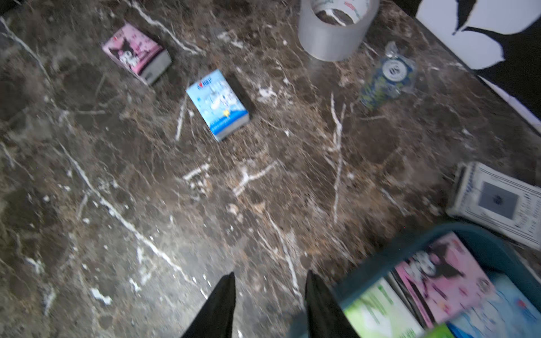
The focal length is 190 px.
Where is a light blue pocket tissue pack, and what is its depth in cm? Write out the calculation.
Pixel: (222, 110)
Edges: (201, 115), (235, 94)
Apparent size = √((235 − 201)² + (115 − 94)²) = 40 px
Physical size ≈ 5.1 cm
Depth = focal length × physical size ÷ apparent size = 190 × 5.1 ÷ 40 = 24.2 cm
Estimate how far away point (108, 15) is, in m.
0.313
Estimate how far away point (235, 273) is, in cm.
23.8
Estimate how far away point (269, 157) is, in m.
0.261
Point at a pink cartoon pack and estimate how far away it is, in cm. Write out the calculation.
Pixel: (134, 51)
Edges: (126, 68), (149, 37)
Apparent size = √((149 − 126)² + (68 − 37)²) = 39 px
Physical size ≈ 5.2 cm
Depth = focal length × physical size ÷ apparent size = 190 × 5.2 ÷ 39 = 25.3 cm
